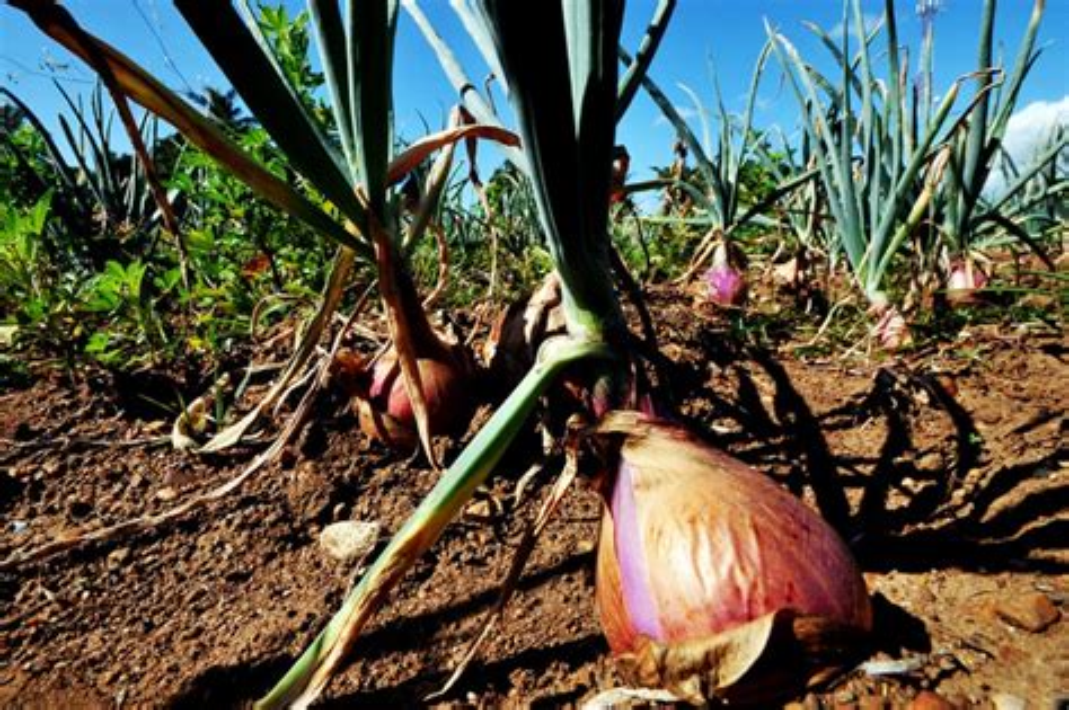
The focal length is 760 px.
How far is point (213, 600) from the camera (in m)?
0.169
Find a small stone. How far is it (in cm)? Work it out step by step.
Position in the image: (1027, 611)
Edge pixels: (995, 609), (1061, 614)
Size in pixels = sqrt((1061 - 995)^2 + (614 - 609)^2) = 66 px
True size: about 1.2 cm
Distance = focal length * true size / size in pixels = 760 * 1.2 / 66 = 13.8 cm
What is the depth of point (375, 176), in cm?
16.2
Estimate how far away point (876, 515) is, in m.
0.169
